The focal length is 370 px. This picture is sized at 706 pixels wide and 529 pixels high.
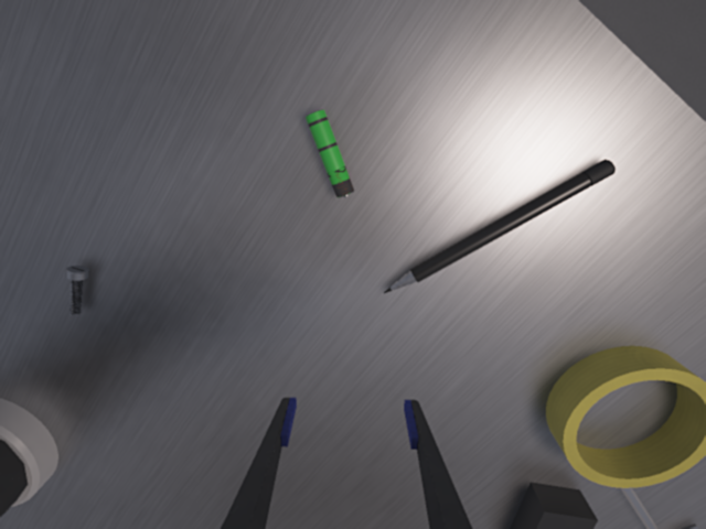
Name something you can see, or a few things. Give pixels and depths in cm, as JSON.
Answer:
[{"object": "pen", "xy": [507, 223], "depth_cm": 20.0}, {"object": "hex key", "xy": [642, 510], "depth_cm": 27.0}, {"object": "battery", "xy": [330, 153], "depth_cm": 19.0}, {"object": "bolt", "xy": [76, 287], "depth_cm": 22.5}]

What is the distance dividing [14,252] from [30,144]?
0.227 feet

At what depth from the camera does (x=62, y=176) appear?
8.27 inches

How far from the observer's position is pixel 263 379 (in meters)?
0.251

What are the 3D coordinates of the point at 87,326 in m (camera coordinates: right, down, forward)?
(-0.174, 0.041, 0.243)

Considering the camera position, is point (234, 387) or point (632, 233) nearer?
point (632, 233)

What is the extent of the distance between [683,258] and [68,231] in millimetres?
358

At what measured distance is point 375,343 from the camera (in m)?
0.238

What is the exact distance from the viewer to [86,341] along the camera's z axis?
246 mm

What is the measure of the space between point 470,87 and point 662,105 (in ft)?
0.317

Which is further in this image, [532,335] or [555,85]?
[532,335]

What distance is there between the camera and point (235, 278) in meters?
0.227

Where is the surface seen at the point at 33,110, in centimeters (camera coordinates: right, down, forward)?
(-17.1, -8.2, 19.9)

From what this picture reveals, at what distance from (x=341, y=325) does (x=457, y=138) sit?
0.129 meters

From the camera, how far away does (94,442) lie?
0.906ft

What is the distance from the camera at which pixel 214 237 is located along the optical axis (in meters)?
0.219

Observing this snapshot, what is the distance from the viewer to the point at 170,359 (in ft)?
0.816
